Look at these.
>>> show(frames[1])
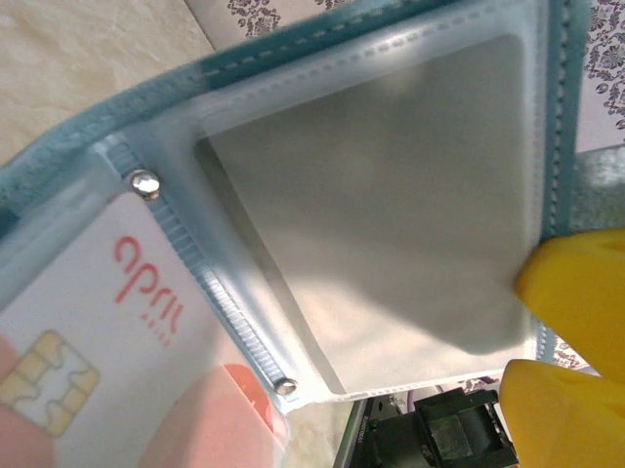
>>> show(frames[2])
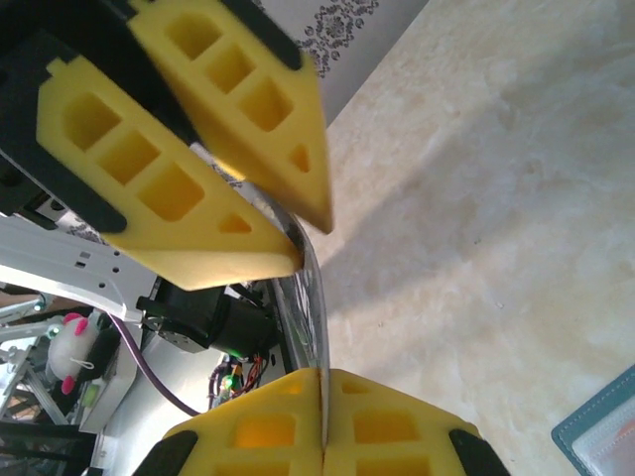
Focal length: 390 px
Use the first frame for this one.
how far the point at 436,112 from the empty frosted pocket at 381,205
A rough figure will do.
2 centimeters.
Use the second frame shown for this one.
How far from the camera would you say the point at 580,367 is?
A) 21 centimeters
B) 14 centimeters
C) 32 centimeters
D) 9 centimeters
A
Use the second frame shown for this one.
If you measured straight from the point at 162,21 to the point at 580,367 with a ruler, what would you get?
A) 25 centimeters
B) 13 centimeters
A
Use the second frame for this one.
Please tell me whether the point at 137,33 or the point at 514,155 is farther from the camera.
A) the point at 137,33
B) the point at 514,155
B
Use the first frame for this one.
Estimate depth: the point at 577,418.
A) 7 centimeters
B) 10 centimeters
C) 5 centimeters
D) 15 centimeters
A
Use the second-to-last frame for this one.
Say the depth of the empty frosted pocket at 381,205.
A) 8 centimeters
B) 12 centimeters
A
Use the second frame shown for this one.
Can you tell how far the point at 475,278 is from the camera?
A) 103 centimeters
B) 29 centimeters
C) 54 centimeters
B
